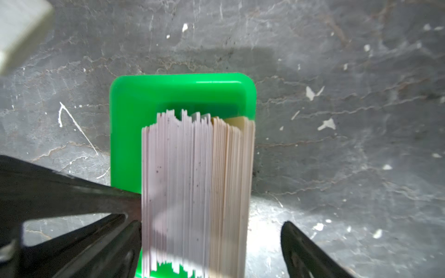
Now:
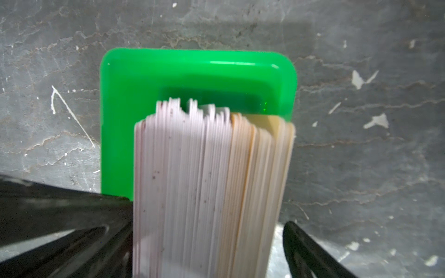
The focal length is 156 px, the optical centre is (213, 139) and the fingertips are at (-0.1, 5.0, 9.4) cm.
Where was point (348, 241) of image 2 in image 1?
[314, 223]
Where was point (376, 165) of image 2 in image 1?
[329, 159]
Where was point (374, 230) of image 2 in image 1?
[333, 212]
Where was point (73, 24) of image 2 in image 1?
[81, 50]
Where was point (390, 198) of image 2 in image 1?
[342, 184]
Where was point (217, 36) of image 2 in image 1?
[202, 61]
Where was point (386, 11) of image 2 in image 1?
[325, 44]
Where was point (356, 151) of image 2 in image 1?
[313, 148]
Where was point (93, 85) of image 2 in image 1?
[98, 101]
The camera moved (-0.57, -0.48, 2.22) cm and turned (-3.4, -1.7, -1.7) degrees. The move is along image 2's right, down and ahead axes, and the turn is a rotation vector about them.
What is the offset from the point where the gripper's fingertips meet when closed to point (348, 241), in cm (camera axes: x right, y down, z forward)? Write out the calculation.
Match in image 1: (314, 223)
Lens distortion: small
With the camera's turn undone = (314, 223) rotated by (3.4, 1.7, 1.7) degrees = (315, 216)
Disparity in x = 315 - 348 = -33 px
Pixels from centre = 315 - 213 = 102 px
Depth = (focal length * move right - pixels from centre * move ahead) / disparity = (156 * (-0.57) - 102 * 2.22) / (-33) = (-88.92 - 226.44) / (-33) = -315.36 / (-33) = 9.6 cm
Right of the camera: about 8.3 cm
Down from the camera: about 5.9 cm
From the fingertips = (right, down, depth) - fingertips = (8.3, 5.9, 9.6) - (-0.1, 5.0, 9.4) = (8.4, 0.9, 0.2) cm
If I closed now, would that point be between the fingertips? no
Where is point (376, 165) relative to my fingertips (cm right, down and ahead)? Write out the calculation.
Match in image 1: (329, 159)
Lens distortion: small
With the camera's turn undone = (329, 159) rotated by (3.4, 1.7, 1.7) degrees = (335, 154)
Disparity in x = 335 - 376 = -41 px
Pixels from centre = 335 - 213 = 122 px
Depth = (focal length * move right - pixels from centre * move ahead) / disparity = (156 * (-0.57) - 122 * 2.22) / (-41) = (-88.92 - 270.84) / (-41) = -359.76 / (-41) = 8.8 cm
Right of the camera = (x - centre x) * depth / focal length = (376 - 213) * 8.8 / 156 = 9.2 cm
Down from the camera = (y - centre y) * depth / focal length = (165 - 139) * 8.8 / 156 = 1.5 cm
From the fingertips = (right, down, depth) - fingertips = (9.2, 1.5, 8.8) - (-0.1, 5.0, 9.4) = (9.3, -3.5, -0.6) cm
If I closed now, would that point be between the fingertips? no
